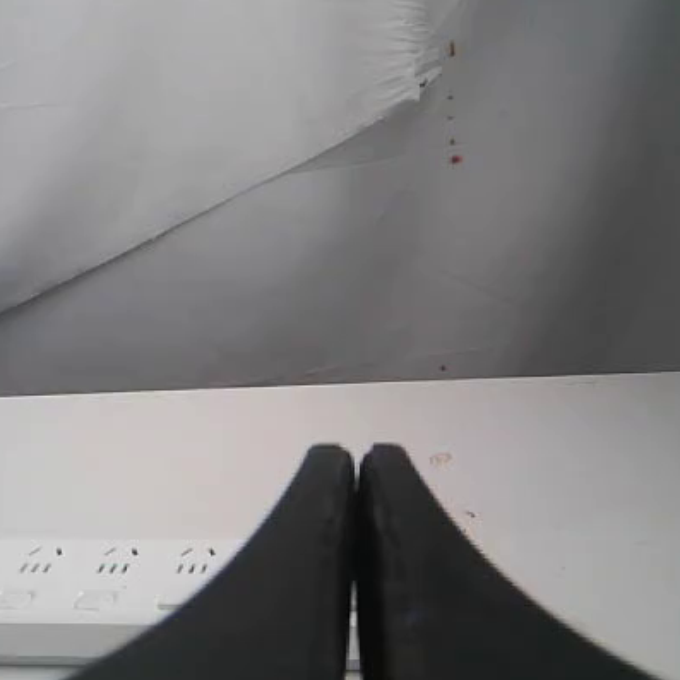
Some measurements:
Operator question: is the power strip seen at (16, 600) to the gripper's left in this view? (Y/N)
Y
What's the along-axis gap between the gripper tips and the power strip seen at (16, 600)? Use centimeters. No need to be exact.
Around 24 cm forward.
